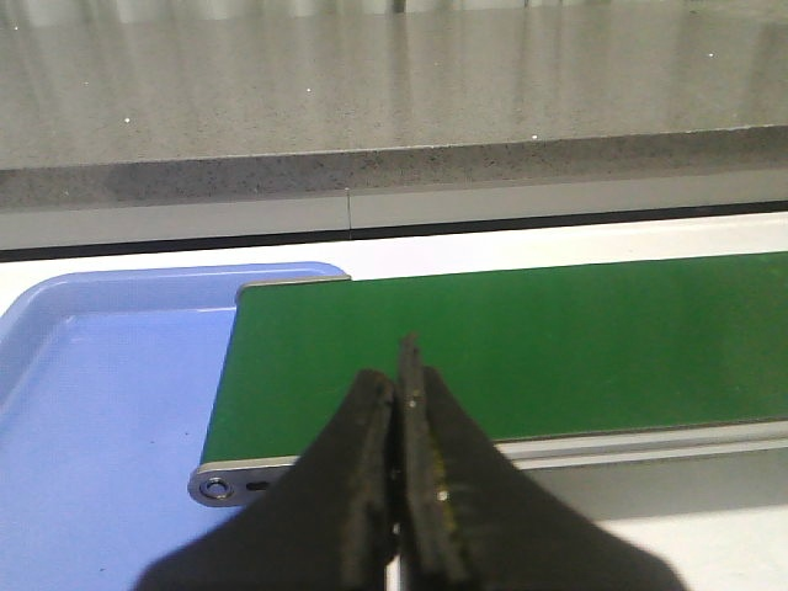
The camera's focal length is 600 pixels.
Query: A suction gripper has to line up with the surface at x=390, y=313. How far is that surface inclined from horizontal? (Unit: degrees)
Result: 1°.
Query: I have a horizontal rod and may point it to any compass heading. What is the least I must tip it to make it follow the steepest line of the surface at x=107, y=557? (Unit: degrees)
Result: 0°.
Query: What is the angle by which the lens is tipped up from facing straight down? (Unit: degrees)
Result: 53°.
